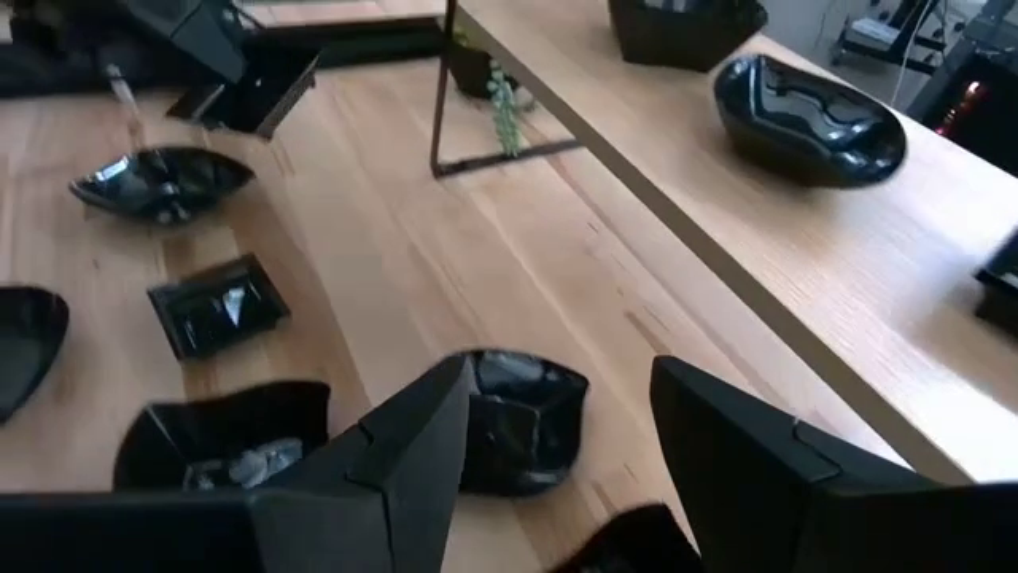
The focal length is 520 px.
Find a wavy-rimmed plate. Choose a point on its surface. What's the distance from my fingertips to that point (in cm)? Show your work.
Where the fingertips would meet: at (567, 375), depth ≈ 10.9 cm
Wavy-rimmed plate: at (525, 417), depth ≈ 27.0 cm
Forward = object depth - fingertip depth = 27.0 - 10.9 = 16.1 cm
Right of the fingertips ≈ -0.6 cm
Down from the fingertips ≈ 5.0 cm
Distance = sqrt(forward^2 + right^2 + down^2) = sqrt(16.1^2 + (-0.6)^2 + 5.0^2) = 16.9 cm
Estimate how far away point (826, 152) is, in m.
0.204
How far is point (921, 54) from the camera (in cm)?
306.5
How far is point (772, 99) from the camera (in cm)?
23.5
